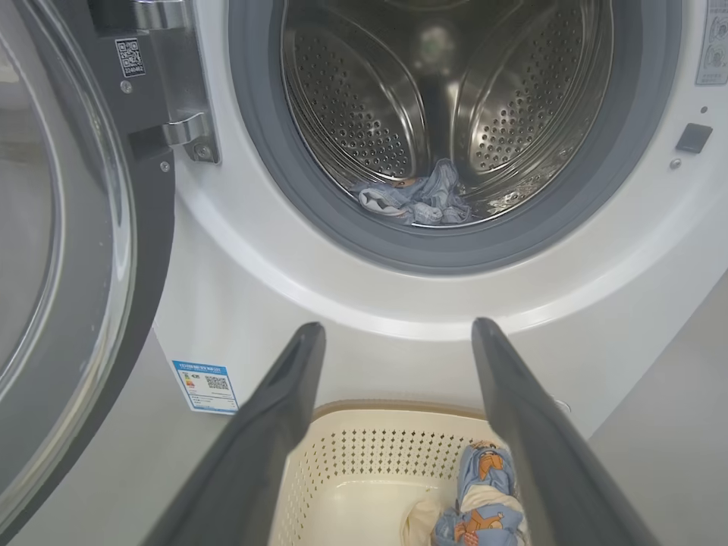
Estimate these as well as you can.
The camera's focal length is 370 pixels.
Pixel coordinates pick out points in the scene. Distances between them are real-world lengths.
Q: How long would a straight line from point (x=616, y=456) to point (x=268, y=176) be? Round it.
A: A straight line from point (x=616, y=456) to point (x=268, y=176) would be 62 cm long.
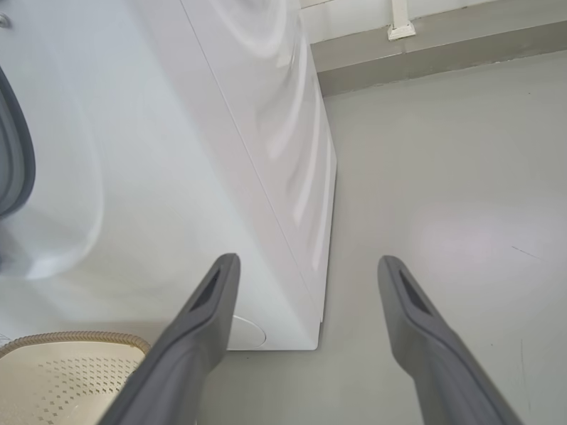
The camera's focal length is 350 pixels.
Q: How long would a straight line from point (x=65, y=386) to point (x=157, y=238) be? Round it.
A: A straight line from point (x=65, y=386) to point (x=157, y=238) would be 35 cm long.
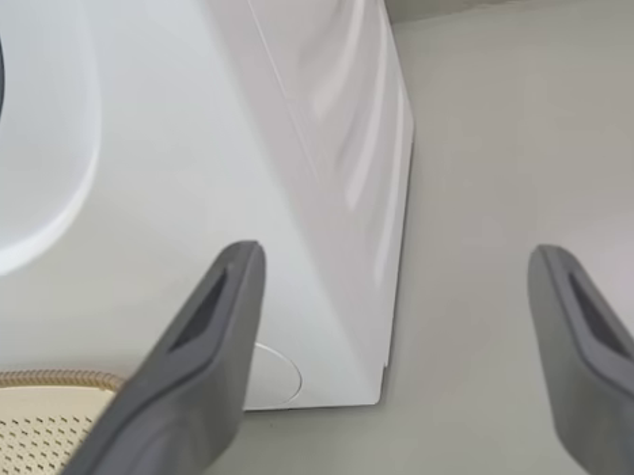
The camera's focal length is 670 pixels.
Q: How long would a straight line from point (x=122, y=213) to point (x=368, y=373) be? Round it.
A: A straight line from point (x=122, y=213) to point (x=368, y=373) would be 23 cm long.
